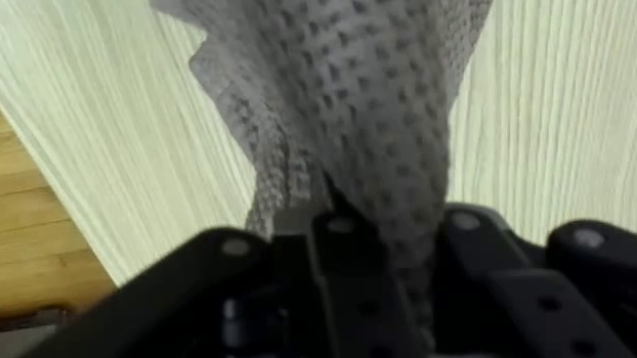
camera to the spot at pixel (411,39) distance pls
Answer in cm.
Its depth is about 13.0 cm.
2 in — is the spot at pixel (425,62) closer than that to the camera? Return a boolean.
false
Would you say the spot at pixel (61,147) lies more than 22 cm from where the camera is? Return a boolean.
true
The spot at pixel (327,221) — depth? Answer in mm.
129 mm from the camera.
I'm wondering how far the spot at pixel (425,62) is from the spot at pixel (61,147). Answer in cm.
Looks like 33.6 cm.
